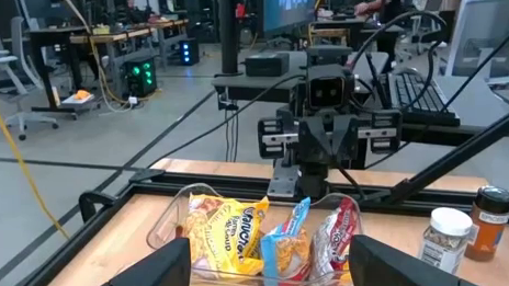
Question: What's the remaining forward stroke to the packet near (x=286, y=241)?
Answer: 0.269 m

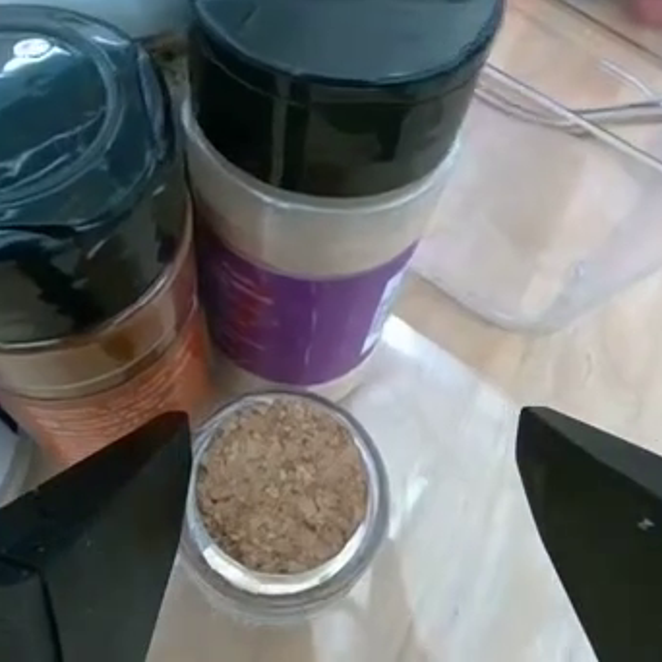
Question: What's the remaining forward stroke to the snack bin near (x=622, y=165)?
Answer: 0.156 m

